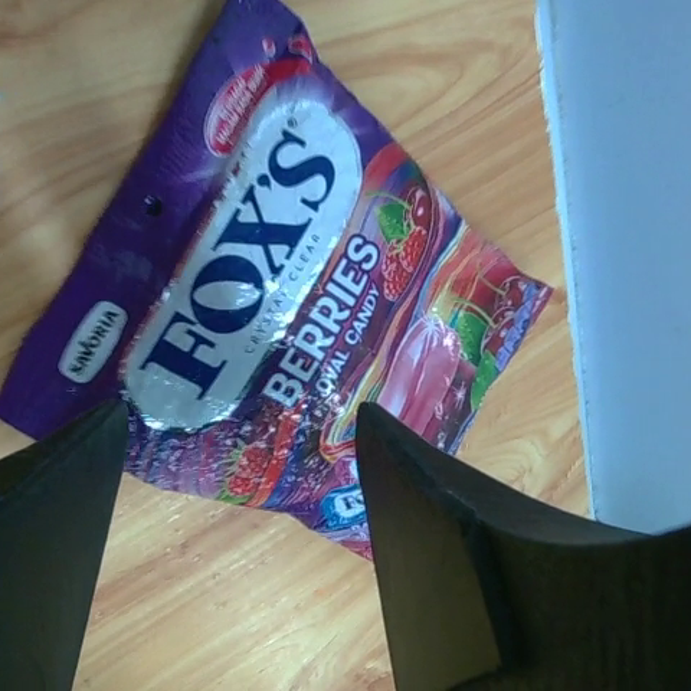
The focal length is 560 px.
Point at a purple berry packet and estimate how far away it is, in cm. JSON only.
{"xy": [275, 274], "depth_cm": 15.3}
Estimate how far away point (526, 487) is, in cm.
28.4
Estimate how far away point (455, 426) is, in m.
0.200
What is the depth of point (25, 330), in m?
0.155
